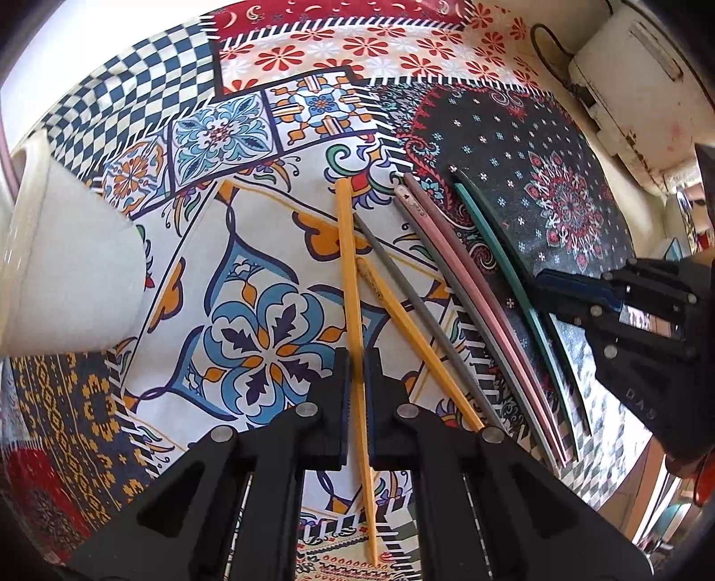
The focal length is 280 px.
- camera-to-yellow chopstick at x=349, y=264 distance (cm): 12.6
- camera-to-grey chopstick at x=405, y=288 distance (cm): 13.6
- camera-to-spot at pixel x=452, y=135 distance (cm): 15.9
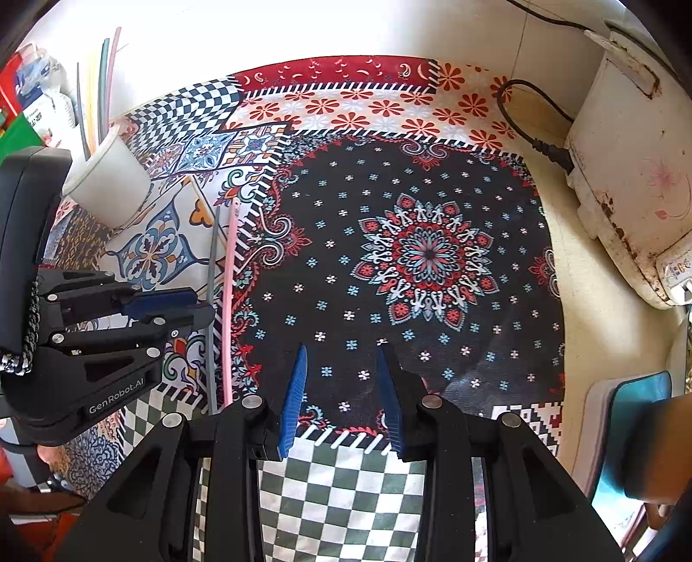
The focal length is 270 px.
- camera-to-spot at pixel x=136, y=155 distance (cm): 26.7
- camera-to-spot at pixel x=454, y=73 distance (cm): 20.2
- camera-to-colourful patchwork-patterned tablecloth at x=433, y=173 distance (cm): 19.6
